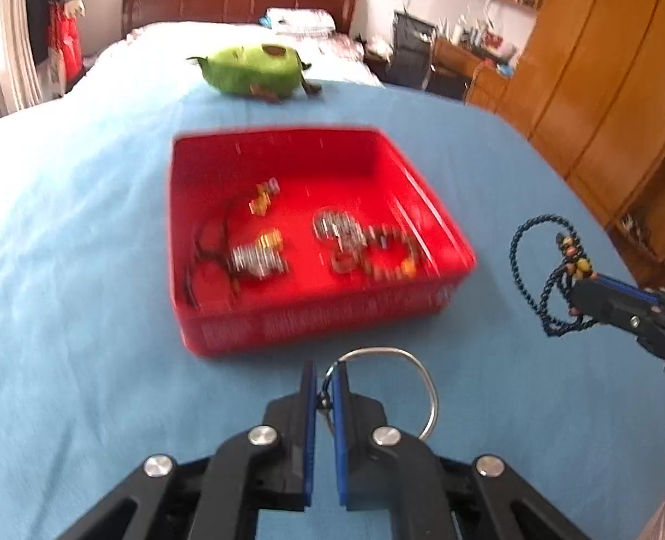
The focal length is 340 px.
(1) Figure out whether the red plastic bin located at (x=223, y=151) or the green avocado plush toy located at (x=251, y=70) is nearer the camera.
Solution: The red plastic bin
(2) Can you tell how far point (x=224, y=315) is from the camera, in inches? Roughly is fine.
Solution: Roughly 9 in
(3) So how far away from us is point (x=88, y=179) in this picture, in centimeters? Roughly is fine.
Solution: Roughly 35 cm
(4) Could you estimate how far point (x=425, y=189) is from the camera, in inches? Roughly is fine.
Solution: Roughly 14 in
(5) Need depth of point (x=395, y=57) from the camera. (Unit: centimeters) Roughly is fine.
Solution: Roughly 212 cm
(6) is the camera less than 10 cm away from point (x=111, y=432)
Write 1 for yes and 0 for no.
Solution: 0
